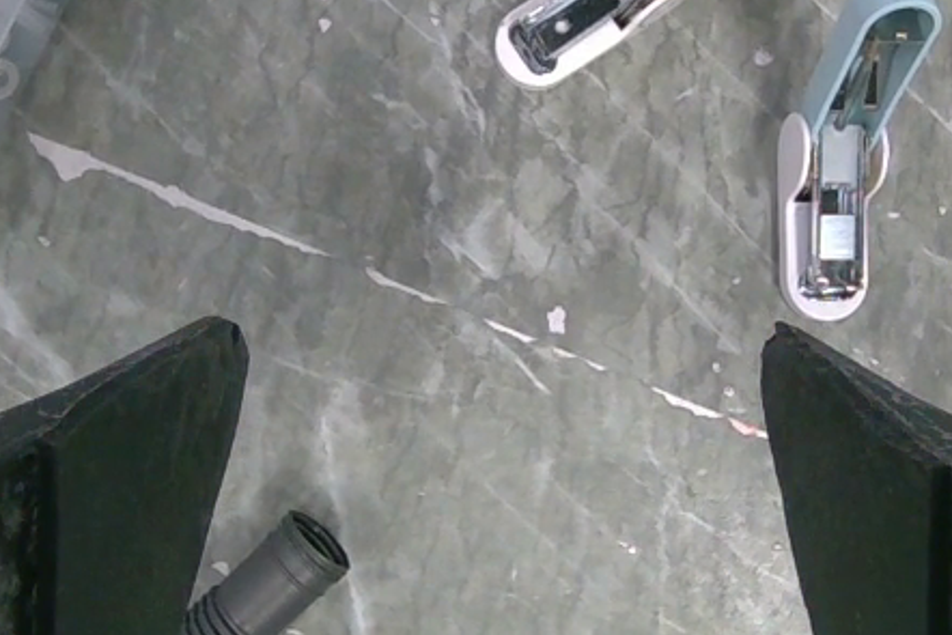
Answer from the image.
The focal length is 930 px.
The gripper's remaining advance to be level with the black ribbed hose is 0.4 in.
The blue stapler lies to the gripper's right.
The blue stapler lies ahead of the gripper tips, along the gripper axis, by 5.0 in.
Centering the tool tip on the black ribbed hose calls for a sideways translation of 2.5 in to the left.
